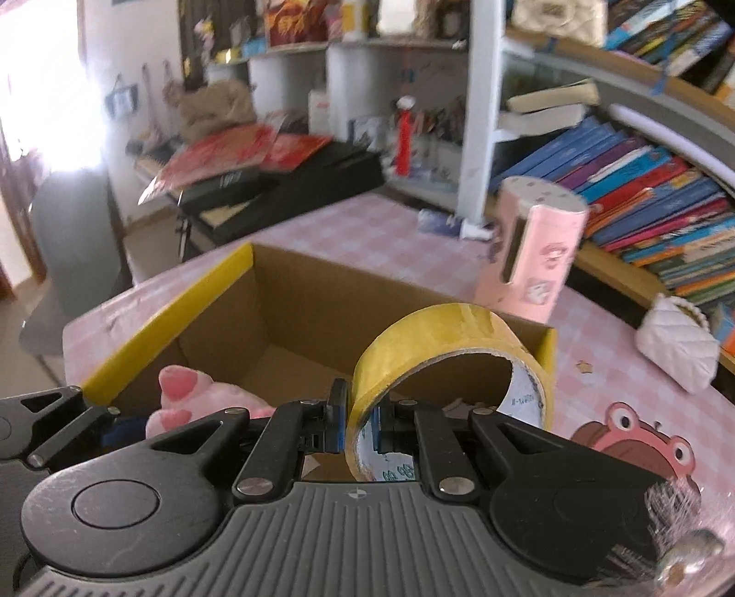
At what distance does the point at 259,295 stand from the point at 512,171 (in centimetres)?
43.8

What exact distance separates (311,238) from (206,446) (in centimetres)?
44.9

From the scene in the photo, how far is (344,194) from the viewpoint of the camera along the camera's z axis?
24.15 inches

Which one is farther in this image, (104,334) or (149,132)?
(149,132)

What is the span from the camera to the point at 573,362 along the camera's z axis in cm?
31.1

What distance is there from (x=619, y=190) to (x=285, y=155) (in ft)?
1.982

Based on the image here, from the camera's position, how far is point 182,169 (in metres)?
0.709

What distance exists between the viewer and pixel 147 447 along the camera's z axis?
62 mm

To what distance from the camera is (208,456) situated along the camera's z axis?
0.063m

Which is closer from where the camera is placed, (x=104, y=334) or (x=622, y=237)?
(x=104, y=334)

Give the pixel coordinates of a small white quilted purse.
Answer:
(678, 345)

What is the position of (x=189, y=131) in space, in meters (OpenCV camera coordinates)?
(-0.517, -0.541, 0.875)

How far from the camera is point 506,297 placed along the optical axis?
0.285 m

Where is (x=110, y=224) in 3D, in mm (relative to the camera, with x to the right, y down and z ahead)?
(-768, -252, 852)

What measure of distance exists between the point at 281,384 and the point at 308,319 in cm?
6.6

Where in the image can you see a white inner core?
[453,363]

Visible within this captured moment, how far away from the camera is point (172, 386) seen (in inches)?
6.34

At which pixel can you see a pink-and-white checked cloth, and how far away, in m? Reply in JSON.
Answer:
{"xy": [368, 225], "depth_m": 0.526}

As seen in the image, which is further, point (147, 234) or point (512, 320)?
point (147, 234)

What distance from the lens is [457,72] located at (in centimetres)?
63.8
